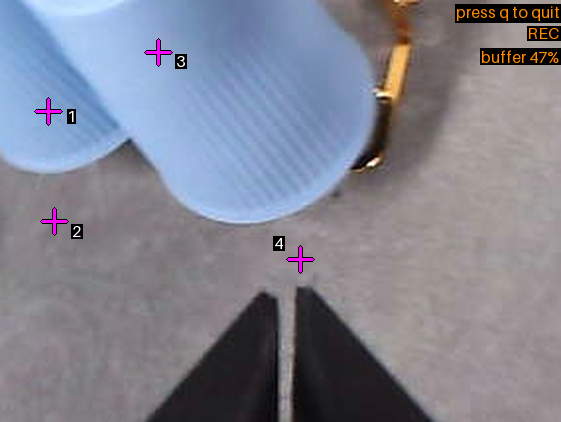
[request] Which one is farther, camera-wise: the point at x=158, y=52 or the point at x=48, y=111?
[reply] the point at x=48, y=111
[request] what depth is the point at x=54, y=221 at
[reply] 376 mm
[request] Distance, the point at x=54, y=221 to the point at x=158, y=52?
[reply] 173 mm
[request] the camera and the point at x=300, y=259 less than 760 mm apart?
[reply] yep
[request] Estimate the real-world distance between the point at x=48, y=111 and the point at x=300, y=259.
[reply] 105 mm
